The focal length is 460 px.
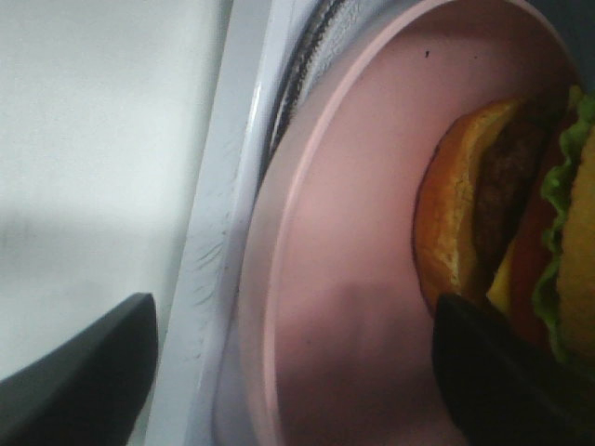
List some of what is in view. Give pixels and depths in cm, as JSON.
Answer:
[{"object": "round burger", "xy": [493, 205], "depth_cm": 16.4}, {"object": "flat pink round plate", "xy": [344, 261], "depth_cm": 17.3}]

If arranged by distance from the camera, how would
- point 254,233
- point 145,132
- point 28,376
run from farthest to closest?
1. point 145,132
2. point 254,233
3. point 28,376

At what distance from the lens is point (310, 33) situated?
0.150m

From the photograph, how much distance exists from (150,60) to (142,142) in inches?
1.21

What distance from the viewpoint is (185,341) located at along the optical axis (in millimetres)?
155

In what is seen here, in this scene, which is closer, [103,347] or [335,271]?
[103,347]

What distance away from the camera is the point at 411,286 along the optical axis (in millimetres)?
196

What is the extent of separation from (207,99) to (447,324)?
0.129 m

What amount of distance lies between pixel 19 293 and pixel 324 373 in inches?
4.29

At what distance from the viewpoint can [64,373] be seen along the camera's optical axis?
0.255ft

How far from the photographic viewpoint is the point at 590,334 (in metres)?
0.137

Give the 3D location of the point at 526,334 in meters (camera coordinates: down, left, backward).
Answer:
(0.043, -0.076, -0.155)

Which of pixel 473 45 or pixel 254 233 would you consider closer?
pixel 254 233

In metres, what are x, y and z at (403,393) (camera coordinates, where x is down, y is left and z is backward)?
(0.078, -0.044, -0.194)

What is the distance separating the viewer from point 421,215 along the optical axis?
7.21 inches

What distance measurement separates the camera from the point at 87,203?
0.551 feet

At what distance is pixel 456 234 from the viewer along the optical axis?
0.168 meters

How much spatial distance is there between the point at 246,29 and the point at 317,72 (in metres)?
0.029
